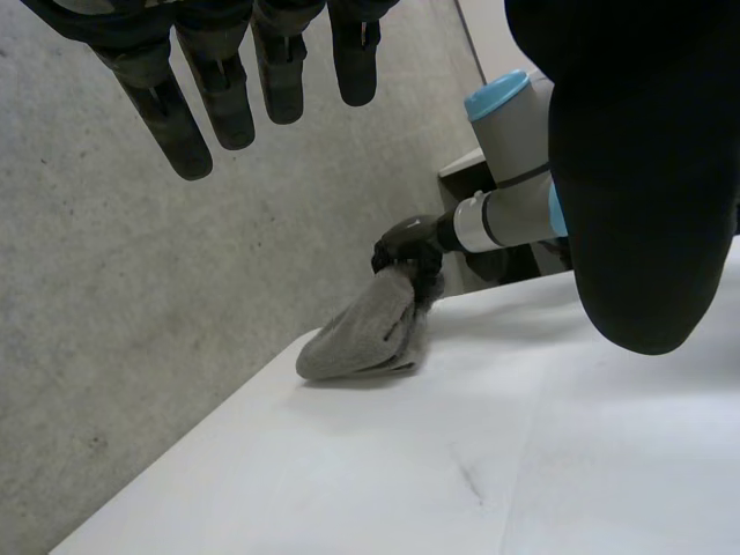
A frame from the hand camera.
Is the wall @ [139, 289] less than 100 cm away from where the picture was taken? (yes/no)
yes
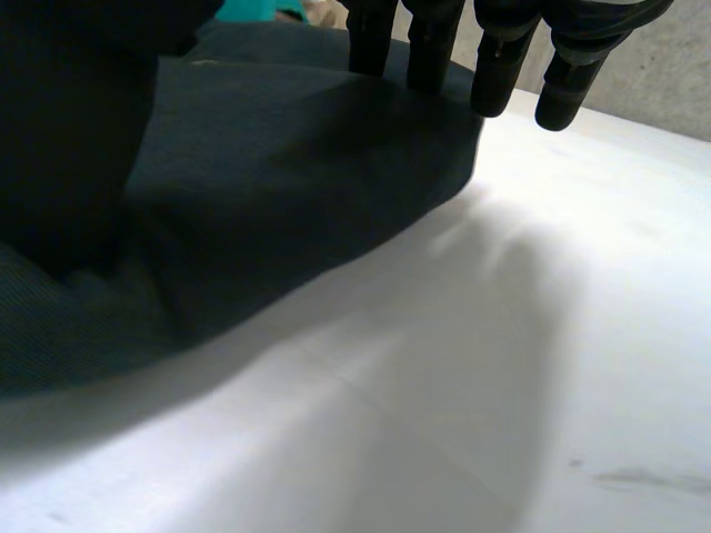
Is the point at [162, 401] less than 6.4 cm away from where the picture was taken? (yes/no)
no
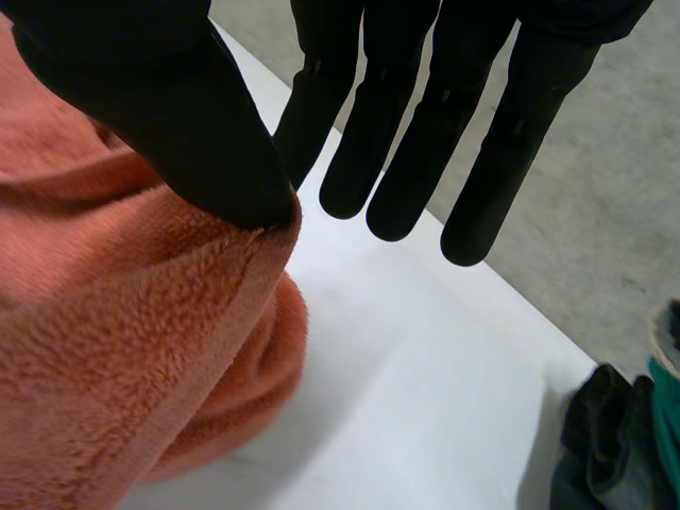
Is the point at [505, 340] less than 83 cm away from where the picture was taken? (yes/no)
yes
